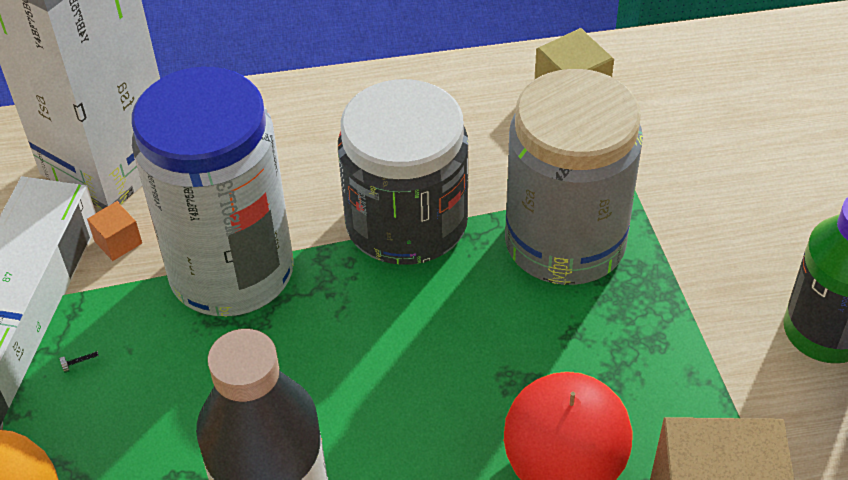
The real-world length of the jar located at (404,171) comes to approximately 11.7 cm.
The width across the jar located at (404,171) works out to 7.8 cm.
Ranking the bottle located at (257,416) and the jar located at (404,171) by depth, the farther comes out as the jar.
